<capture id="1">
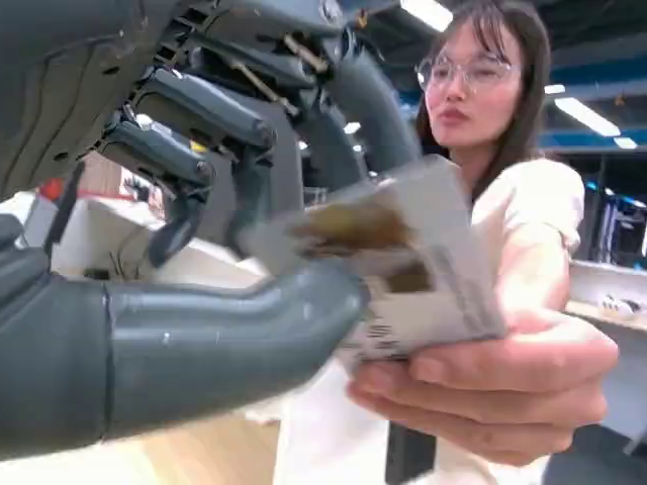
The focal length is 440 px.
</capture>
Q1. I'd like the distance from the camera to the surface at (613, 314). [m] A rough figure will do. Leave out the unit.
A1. 1.7

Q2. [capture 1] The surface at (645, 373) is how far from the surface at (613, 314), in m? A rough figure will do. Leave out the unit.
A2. 0.3

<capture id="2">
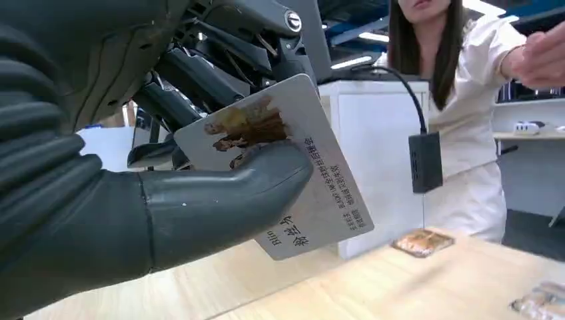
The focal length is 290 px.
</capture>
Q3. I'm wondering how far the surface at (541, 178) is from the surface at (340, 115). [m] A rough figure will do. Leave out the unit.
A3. 2.0

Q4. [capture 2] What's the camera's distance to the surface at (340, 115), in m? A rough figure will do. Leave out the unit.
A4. 0.4

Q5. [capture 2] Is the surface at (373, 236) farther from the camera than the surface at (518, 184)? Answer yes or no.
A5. no

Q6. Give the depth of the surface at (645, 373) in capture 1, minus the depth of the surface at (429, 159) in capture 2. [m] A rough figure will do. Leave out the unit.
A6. 1.5

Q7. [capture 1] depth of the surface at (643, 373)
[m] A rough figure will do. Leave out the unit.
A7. 1.8

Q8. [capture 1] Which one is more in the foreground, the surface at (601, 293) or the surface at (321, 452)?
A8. surface at (321, 452)

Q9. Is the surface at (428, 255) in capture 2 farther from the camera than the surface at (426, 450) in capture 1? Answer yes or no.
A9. yes

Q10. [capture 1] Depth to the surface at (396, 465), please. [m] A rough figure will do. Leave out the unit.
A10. 0.3

